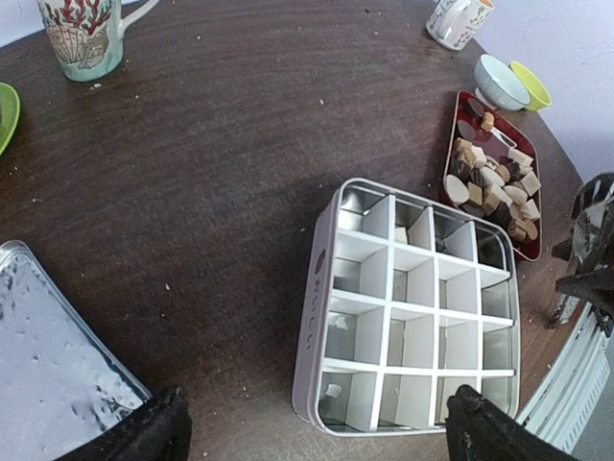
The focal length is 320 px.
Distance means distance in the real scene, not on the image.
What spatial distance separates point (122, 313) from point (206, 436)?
0.108 m

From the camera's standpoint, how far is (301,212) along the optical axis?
280 mm

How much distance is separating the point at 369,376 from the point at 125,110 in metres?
0.320

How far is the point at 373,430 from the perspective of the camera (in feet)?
0.592

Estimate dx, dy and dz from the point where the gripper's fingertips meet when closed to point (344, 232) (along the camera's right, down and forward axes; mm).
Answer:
(19, -58, 132)

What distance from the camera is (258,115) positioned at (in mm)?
307

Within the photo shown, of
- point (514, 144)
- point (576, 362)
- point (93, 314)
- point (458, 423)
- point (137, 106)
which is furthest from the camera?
point (514, 144)

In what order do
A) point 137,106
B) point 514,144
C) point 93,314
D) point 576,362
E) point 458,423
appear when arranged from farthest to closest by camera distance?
point 514,144, point 576,362, point 137,106, point 93,314, point 458,423

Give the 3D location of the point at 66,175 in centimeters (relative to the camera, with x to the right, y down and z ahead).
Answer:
(-22.1, -5.8, 22.5)

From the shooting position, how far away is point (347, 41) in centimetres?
40.6

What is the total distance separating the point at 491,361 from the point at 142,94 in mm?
430

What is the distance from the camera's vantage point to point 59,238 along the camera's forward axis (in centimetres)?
20.6

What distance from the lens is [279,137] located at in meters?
0.304

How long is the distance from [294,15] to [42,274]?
45.3cm

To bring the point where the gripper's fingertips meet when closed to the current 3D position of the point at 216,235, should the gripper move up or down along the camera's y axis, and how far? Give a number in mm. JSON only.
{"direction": "up", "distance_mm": 56}

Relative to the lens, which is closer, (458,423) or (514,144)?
(458,423)

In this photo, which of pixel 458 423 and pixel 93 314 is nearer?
pixel 458 423

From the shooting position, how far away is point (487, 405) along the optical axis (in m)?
0.074

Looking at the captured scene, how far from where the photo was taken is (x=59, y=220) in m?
0.210

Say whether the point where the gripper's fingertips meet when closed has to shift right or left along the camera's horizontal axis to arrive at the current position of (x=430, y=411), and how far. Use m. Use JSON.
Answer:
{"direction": "right", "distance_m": 0.079}

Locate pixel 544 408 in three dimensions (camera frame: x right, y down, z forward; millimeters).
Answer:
(273, 201, 282)

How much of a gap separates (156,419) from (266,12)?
0.494 meters

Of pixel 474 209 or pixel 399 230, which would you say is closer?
pixel 399 230

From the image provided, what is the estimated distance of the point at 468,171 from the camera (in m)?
0.334

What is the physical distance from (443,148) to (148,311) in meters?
0.369

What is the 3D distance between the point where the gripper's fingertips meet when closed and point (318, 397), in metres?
0.091

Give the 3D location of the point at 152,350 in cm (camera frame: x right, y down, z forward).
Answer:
(-11.8, 7.9, 20.3)
